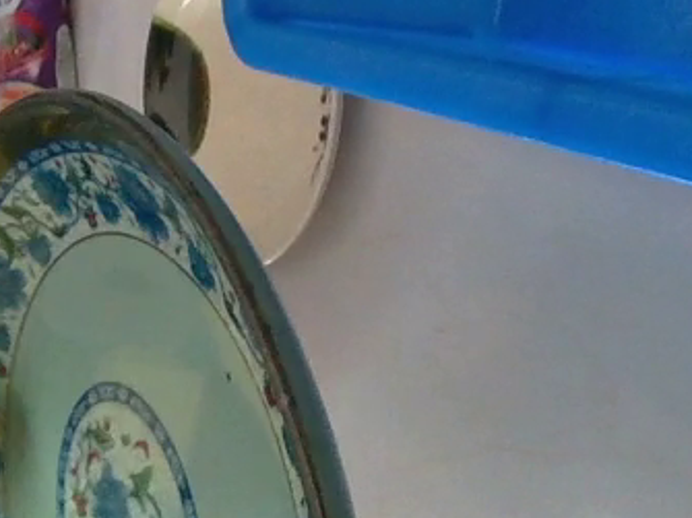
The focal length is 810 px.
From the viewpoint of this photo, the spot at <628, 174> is 23.4 cm away.
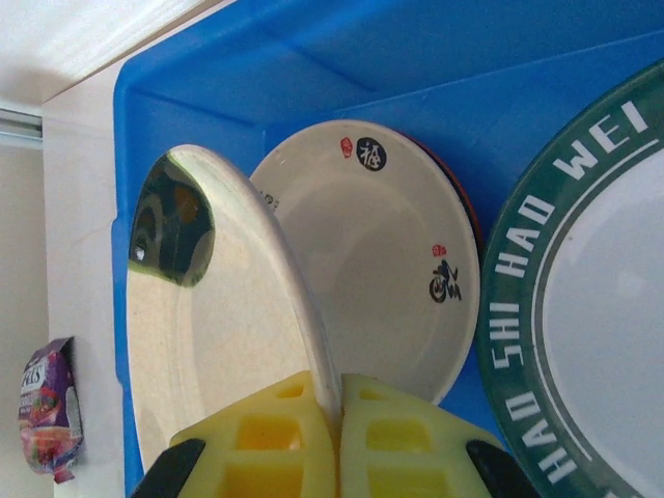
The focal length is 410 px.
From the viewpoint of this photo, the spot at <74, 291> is 48.3 cm away.
